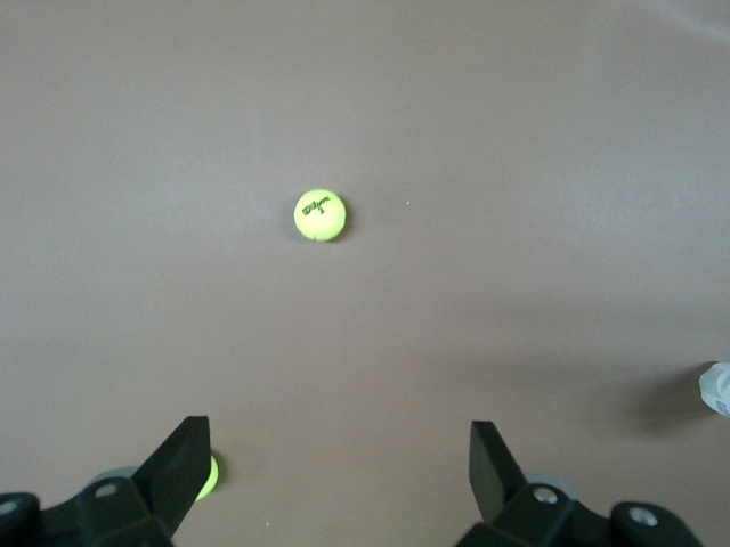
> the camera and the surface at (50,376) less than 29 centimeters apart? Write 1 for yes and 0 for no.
0
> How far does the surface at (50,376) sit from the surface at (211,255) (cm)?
31.8 centimeters
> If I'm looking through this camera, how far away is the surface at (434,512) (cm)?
66.0 centimeters
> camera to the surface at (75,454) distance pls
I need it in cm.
68.1 centimeters
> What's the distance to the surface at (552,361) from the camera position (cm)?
63.5 centimeters
